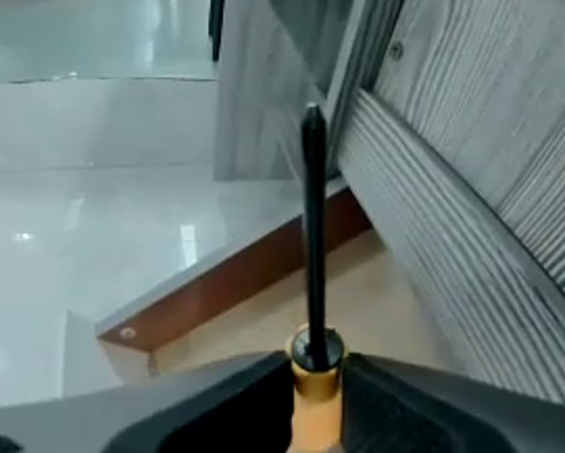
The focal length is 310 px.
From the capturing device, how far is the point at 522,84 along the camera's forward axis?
2.84 inches

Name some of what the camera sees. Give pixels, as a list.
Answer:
- screwdriver [313,284]

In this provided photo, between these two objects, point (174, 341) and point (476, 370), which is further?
point (174, 341)

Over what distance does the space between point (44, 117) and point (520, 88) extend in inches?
40.82

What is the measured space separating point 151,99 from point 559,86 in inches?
36.11

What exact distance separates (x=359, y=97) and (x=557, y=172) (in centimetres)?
10.7

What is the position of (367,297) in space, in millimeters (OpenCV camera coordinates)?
(55, 47, 199)

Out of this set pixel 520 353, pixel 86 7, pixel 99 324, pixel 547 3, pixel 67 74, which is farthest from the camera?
pixel 86 7

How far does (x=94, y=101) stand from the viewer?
30.13 inches

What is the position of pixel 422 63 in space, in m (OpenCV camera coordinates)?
(0.057, -0.068, 0.112)

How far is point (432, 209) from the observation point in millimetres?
113

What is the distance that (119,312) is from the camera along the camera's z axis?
0.222m

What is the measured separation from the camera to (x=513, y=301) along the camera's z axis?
0.080m

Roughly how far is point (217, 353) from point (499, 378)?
0.194 metres

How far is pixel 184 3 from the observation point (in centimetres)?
162.9

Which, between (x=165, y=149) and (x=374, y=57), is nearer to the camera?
(x=374, y=57)

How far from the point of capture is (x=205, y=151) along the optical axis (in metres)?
0.966

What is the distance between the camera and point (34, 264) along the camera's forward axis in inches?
26.15
